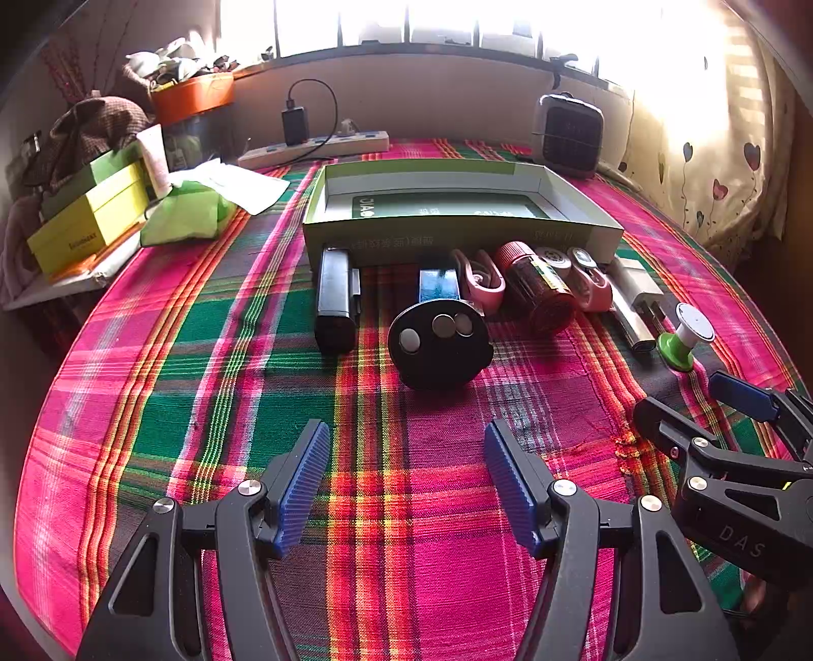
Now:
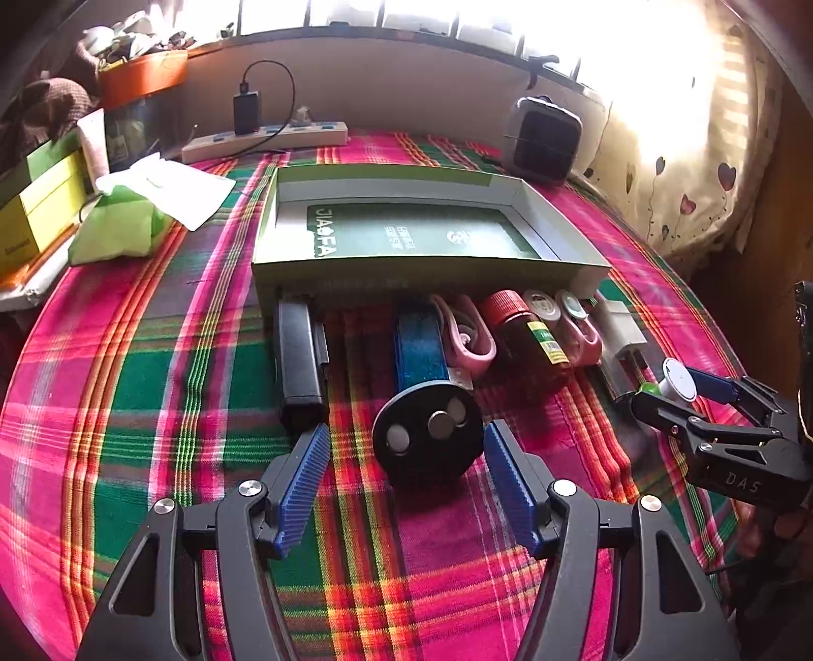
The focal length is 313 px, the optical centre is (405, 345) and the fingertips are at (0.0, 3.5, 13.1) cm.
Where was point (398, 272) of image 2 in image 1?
[424, 233]
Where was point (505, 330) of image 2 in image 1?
[514, 271]
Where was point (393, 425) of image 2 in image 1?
[406, 329]
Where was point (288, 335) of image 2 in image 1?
[327, 272]
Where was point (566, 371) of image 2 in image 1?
[576, 310]
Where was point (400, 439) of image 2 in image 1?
[411, 340]
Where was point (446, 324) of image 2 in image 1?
[463, 268]
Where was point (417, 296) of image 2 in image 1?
[441, 252]
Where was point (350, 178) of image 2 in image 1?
[389, 172]
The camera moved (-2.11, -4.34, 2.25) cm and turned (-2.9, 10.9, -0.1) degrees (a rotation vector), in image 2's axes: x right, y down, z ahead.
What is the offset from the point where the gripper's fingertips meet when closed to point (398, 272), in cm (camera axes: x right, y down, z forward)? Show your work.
Match in image 1: (424, 233)
Lens distortion: too large to triangulate
Depth ≈ 16.1 cm
Right of the camera = (x - centre x) * depth / focal length = (398 - 405) * 16.1 / 313 = -0.4 cm
Down from the camera = (y - centre y) * depth / focal length = (272 - 345) * 16.1 / 313 = -3.8 cm
From the fingertips = (right, down, depth) - fingertips = (-0.4, -3.8, 16.1) - (0.0, 3.5, 13.1) = (-0.4, -7.3, 3.0) cm
Between the fingers? no
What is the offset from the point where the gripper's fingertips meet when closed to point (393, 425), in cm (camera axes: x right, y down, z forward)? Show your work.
Match in image 1: (406, 329)
Lens distortion: small
Without the rotation = (406, 329) rotated by (2.9, -10.9, 0.1) degrees = (346, 313)
Shift in y = 313 - 425 = -112 px
Pixels from centre = 313 - 345 = -32 px
Depth = (focal length * move down - pixels from centre * move ahead) / shift = (313 * (-4.34) - (-32) * 2.25) / (-112) = (-1358.42 - (-72)) / (-112) = -1286.42 / (-112) = 11.5 cm
Right of the camera = (x - centre x) * depth / focal length = (393 - 405) * 11.5 / 313 = -0.4 cm
Down from the camera = (y - centre y) * depth / focal length = (425 - 345) * 11.5 / 313 = 2.9 cm
From the fingertips = (right, down, depth) - fingertips = (-0.4, 2.9, 11.5) - (0.0, 3.5, 13.1) = (-0.4, -0.6, -1.6) cm
Between the fingers? yes
